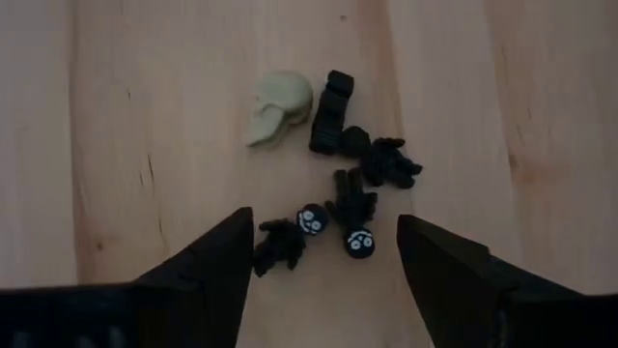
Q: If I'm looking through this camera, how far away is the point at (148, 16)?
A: 136 mm
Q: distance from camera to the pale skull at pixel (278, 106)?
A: 120 mm
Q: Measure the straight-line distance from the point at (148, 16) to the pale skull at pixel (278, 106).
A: 75 mm
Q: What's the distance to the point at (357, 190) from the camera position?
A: 126 mm
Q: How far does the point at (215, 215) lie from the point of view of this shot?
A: 129 mm
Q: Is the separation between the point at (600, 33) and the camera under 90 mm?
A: no
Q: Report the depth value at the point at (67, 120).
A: 129 mm
